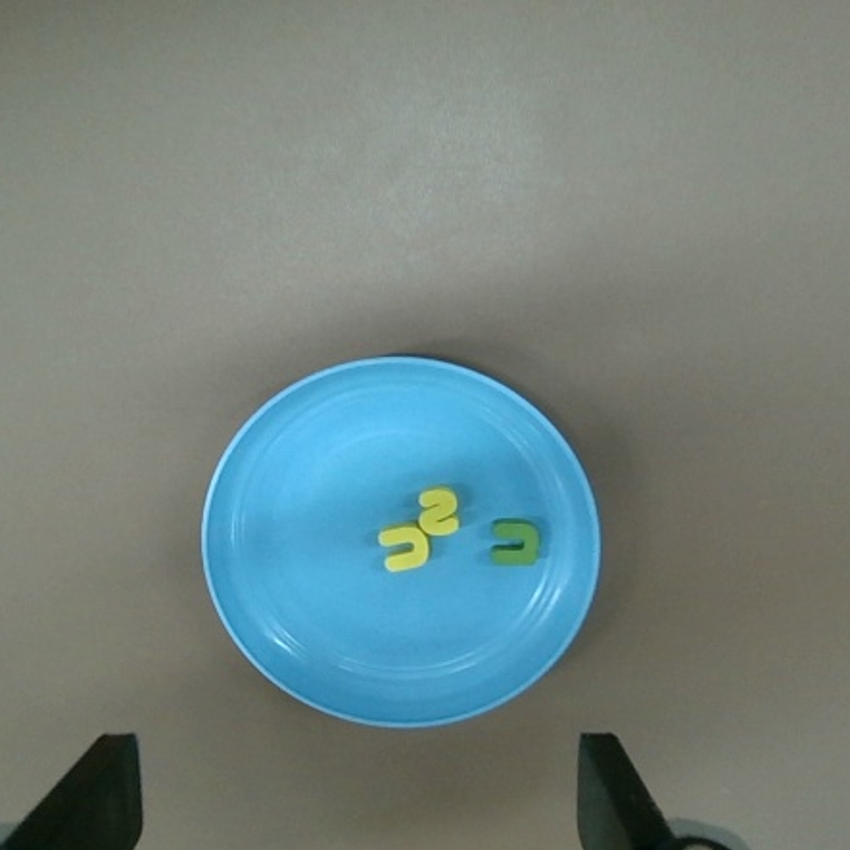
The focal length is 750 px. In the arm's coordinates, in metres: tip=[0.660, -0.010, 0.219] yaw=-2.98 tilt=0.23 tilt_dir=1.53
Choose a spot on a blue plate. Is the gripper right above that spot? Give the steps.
Blue plate: pixel (430, 643)
Where the gripper would land: (407, 456)
Error right in the image ~ 0.011 m
Error up in the image ~ -0.103 m
Image right, in the arm's axes = (cos(yaw), sin(yaw)) = (cos(-2.98), sin(-2.98)) = (-0.987, -0.161)
Image up, in the arm's axes = (-sin(yaw), cos(yaw)) = (0.161, -0.987)
Move = error right * image right + error up * image up = 0.011 * (-0.987, -0.161) + (-0.103) * (0.161, -0.987) = (-0.027, 0.100) m
Target = tip + move = (0.660, -0.010) + (-0.027, 0.100) = (0.633, 0.090) m
Distance to move = sqrt((-0.027)**2 + 0.100**2) = 0.104 m
Lined up (within 0.02 m)? 0.104 >= 0.02, so no
